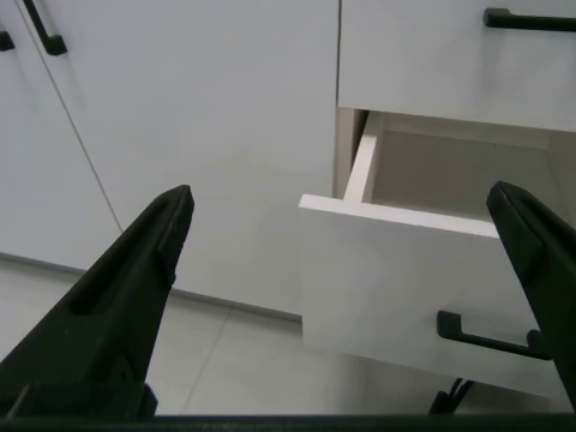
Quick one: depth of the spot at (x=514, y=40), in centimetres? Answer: 35.8 centimetres
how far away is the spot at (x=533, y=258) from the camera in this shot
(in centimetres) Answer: 10.0 centimetres
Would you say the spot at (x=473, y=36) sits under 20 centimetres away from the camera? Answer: no
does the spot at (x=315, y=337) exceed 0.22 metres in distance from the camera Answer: yes
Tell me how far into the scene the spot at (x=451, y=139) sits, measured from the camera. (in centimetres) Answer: 67.3 centimetres
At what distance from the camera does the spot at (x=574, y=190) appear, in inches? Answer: 21.1 inches
